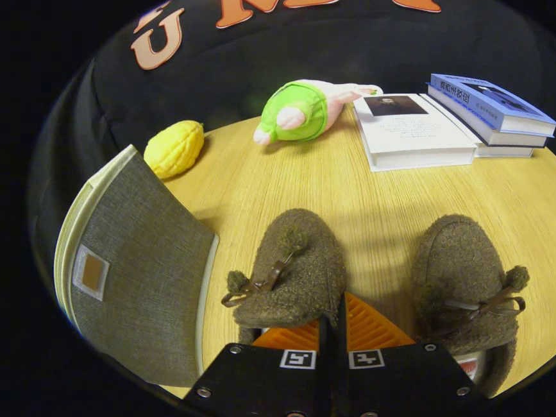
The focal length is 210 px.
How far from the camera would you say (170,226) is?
0.635 feet

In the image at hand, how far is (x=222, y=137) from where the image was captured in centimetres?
53.5

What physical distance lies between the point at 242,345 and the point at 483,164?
36.7 cm

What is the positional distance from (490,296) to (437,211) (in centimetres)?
15.0

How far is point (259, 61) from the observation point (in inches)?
18.44

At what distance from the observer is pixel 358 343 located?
7.4 cm

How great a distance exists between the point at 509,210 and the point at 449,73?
1.795 feet

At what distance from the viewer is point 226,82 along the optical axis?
21.14 inches

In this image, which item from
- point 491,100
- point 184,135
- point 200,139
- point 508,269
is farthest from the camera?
point 200,139

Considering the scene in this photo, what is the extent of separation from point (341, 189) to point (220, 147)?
0.350 m

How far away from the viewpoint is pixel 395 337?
2.76 inches

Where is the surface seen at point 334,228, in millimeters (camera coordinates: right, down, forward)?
(62, 25, 225)

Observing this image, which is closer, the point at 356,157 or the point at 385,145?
the point at 385,145

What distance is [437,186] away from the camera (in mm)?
206

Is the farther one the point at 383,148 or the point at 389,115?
the point at 389,115

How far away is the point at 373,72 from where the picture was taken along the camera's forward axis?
42.6 cm

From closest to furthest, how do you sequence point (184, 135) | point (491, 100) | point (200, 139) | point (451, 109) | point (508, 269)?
1. point (508, 269)
2. point (491, 100)
3. point (451, 109)
4. point (184, 135)
5. point (200, 139)

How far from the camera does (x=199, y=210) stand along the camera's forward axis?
34.1 cm

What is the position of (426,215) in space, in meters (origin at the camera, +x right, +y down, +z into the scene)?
(0.161, 0.010, 0.189)

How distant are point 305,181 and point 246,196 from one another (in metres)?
0.093

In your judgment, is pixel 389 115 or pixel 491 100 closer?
pixel 491 100

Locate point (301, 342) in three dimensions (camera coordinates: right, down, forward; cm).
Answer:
(0.6, 7.3, 8.1)

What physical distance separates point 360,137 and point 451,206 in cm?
20.5
